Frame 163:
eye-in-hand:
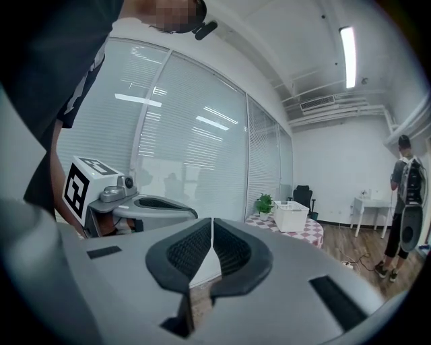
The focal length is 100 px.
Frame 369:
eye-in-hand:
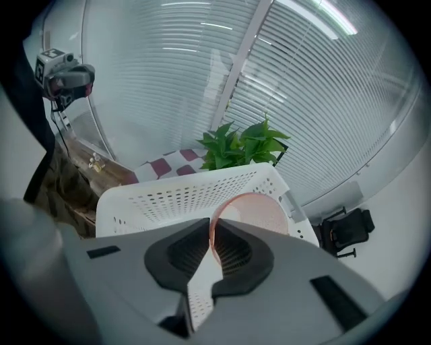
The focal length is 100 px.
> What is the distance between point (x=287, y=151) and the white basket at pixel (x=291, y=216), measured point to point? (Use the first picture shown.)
2123 millimetres
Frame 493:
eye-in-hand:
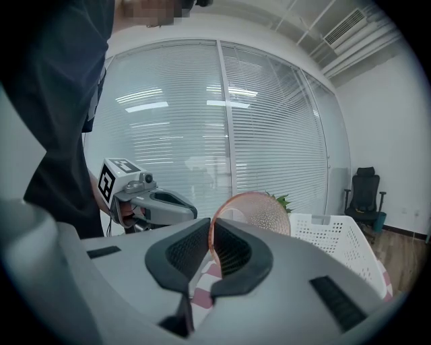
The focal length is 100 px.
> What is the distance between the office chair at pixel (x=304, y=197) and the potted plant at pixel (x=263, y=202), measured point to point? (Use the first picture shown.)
2155 millimetres
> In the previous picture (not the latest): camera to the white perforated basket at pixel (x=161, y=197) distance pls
167 millimetres
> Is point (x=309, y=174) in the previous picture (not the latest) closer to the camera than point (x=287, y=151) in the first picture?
yep
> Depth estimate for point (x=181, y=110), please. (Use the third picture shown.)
553 millimetres
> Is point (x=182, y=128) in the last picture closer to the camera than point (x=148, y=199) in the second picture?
nope
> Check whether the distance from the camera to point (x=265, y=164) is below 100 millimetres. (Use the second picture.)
nope
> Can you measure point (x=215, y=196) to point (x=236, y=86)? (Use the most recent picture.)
773 millimetres
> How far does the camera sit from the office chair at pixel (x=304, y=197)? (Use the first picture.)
2141 millimetres
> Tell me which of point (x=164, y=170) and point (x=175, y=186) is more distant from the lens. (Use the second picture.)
point (x=164, y=170)
